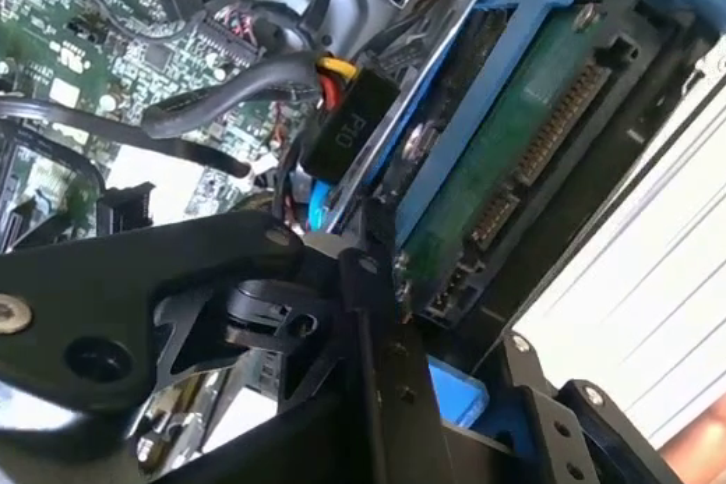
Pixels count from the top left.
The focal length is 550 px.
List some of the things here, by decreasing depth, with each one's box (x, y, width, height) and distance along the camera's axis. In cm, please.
black cable: [271, 133, 32, 87], 24.2 cm
green motherboard: [405, 8, 204, 282], 10.2 cm

